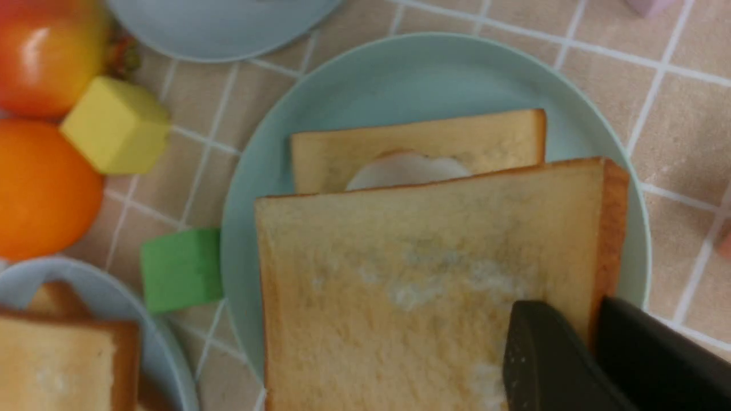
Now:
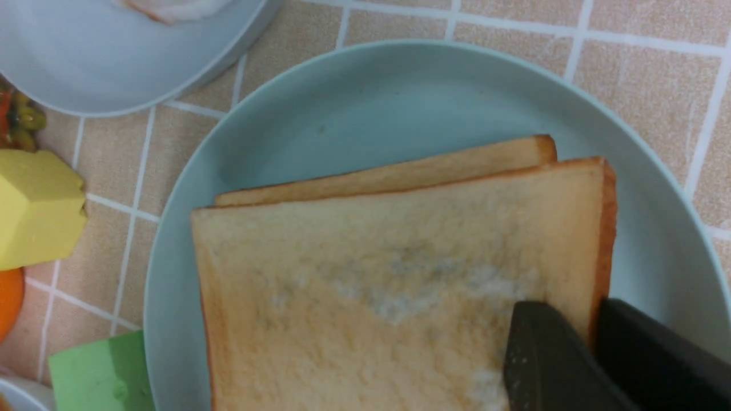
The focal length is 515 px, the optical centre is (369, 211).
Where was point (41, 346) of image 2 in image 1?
[112, 245]
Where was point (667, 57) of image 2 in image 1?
[623, 65]
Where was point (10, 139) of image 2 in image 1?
[123, 73]
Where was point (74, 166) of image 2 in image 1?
[161, 101]
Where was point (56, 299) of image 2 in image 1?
[130, 208]
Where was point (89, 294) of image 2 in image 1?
[161, 204]
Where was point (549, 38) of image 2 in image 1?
[545, 43]
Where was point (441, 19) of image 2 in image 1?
[471, 20]
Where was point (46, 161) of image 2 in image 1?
[142, 94]
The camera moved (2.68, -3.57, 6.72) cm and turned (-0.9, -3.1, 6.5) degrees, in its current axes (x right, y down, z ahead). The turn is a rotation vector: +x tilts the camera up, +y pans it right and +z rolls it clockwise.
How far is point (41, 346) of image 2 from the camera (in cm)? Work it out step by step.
Same point in image 1: (112, 245)
Lens distortion: small
Without the rotation = (112, 245) rotated by (0.9, 3.1, -6.5) degrees = (151, 263)
Parallax in x = 151 - 41 = 110 px
Pixels from centre = 151 - 369 = -218 px
Depth = (focal length * move right - pixels from centre * move ahead) / parallax = (515 * 2.68 - (-218) * 6.72) / 110 = (1380.2 - (-1464.96)) / 110 = 2845.16 / 110 = 25.9 cm
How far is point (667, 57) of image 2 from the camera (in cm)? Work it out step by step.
Same point in image 1: (623, 65)
Lens distortion: small
Without the rotation = (623, 65) rotated by (0.9, 3.1, -6.5) degrees = (640, 22)
Parallax in y = 22 - 57 = -35 px
Pixels from centre = 22 - 211 = -189 px
Depth = (focal length * move down - pixels from centre * move ahead) / parallax = (515 * (-3.57) - (-189) * 6.72) / (-35) = (-1838.55 - (-1270.08)) / (-35) = -568.47 / (-35) = 16.2 cm
